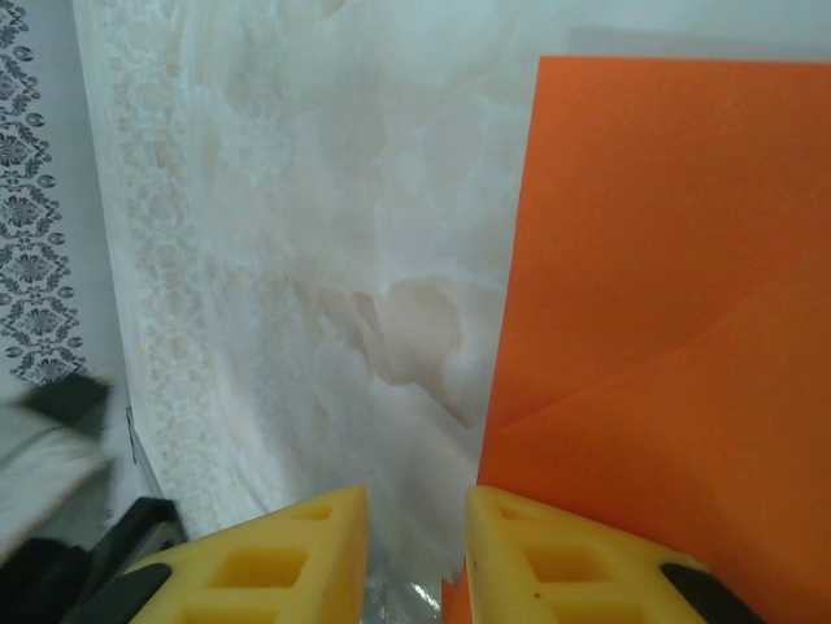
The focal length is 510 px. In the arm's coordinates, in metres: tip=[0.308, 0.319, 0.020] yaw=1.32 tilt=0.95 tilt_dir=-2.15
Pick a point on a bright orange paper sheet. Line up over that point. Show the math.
Bright orange paper sheet: pixel (662, 395)
Going straight down, the gripper lands at: (475, 486)
Gap right in the image ≈ 0.038 m
Gap up in the image ≈ 0.030 m
Image right, in the arm's axes = (cos(yaw), sin(yaw)) = (cos(1.32), sin(1.32)) = (0.248, 0.969)
Image up, in the arm's axes = (-sin(yaw), cos(yaw)) = (-0.969, 0.248)
Move = gap right · image right + gap up · image up = 0.038 · (0.248, 0.969) + 0.030 · (-0.969, 0.248) = (-0.020, 0.044) m
Goal = tip + move = (0.308, 0.319) + (-0.020, 0.044) = (0.288, 0.363) m
Length of the move = √((-0.020)² + 0.044²) = 0.048 m
Already lined up (within 0.02 m)? 0.048 ≥ 0.02, so no
